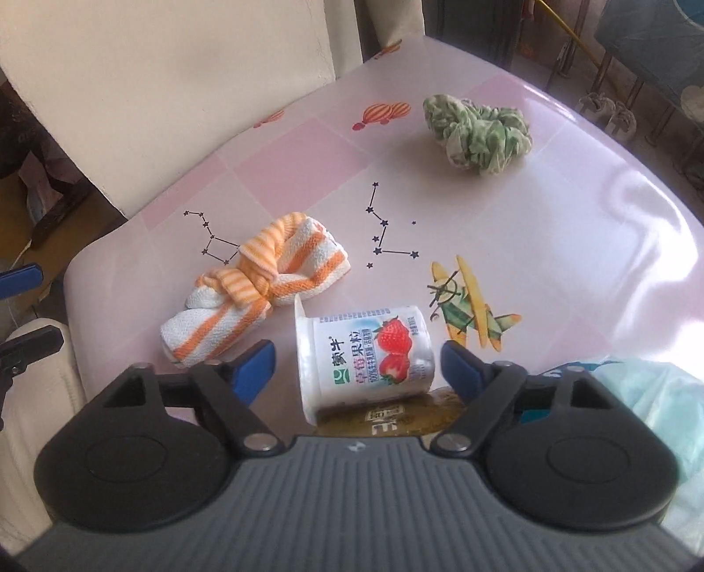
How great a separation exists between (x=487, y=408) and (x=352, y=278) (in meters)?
0.160

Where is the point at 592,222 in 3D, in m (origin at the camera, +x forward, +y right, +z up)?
(0.218, 0.190, 0.039)

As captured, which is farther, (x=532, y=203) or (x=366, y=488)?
(x=532, y=203)

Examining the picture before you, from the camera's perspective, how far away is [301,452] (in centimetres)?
5.6

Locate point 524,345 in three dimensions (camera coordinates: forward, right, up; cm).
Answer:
(18.8, 10.5, -4.8)

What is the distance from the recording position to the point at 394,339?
12.7cm

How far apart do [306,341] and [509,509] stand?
0.324ft

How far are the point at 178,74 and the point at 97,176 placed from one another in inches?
4.77

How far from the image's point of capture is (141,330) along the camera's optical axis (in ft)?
0.700

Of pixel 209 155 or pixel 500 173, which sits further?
pixel 209 155

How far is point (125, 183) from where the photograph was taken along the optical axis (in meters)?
0.254

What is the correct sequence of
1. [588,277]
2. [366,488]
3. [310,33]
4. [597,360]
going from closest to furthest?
[366,488], [597,360], [588,277], [310,33]

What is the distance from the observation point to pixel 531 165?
24.7cm

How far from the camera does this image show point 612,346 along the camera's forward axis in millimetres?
177

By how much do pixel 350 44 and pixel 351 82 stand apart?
4.9 cm

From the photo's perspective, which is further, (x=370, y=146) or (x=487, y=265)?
(x=370, y=146)

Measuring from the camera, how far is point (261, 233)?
0.193m

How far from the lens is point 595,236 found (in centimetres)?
21.3

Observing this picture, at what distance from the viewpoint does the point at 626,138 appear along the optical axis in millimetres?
738

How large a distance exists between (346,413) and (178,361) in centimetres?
12.1

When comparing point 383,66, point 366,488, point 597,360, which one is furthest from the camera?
point 383,66

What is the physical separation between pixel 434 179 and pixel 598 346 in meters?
0.179

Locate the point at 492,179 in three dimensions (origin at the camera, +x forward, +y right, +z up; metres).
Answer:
(0.244, 0.107, 0.074)
